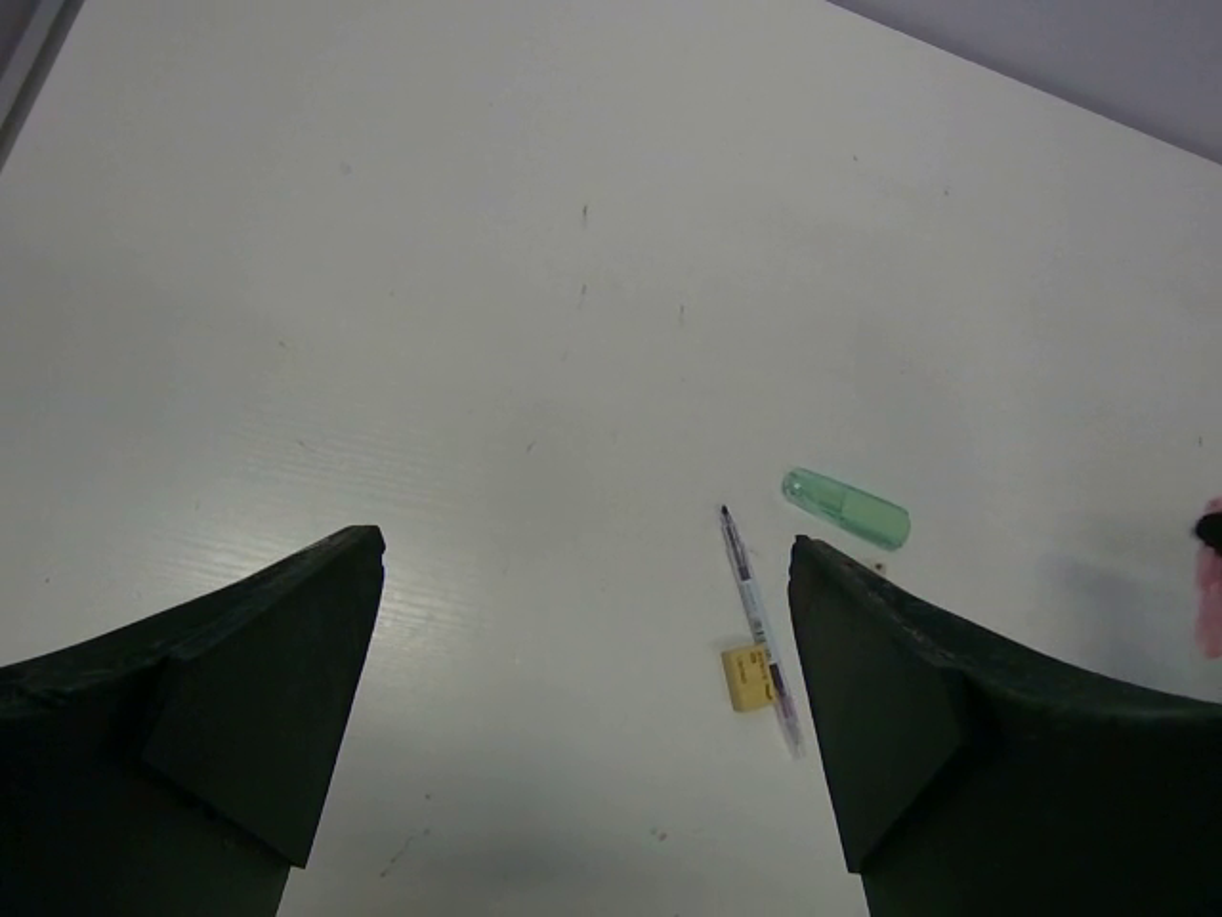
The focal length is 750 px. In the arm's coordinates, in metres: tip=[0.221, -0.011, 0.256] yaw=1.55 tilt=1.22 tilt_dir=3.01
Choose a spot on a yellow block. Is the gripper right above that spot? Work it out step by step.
Yellow block: at (749, 679)
Spot straight below the gripper: (450, 647)
Gap right in the image ~ 0.159 m
Gap up in the image ~ -0.012 m
Image right, in the arm's axes = (cos(yaw), sin(yaw)) = (cos(1.55), sin(1.55)) = (0.021, 1.000)
Image up, in the arm's axes = (-sin(yaw), cos(yaw)) = (-1.000, 0.021)
Move = gap right * image right + gap up * image up = 0.159 * (0.021, 1.000) + (-0.012) * (-1.000, 0.021) = (0.015, 0.159) m
Goal = tip + move = (0.221, -0.011) + (0.015, 0.159) = (0.236, 0.148) m
Distance to move = sqrt(0.015**2 + 0.159**2) = 0.160 m
Lined up (within 0.02 m)? 0.160 >= 0.02, so no
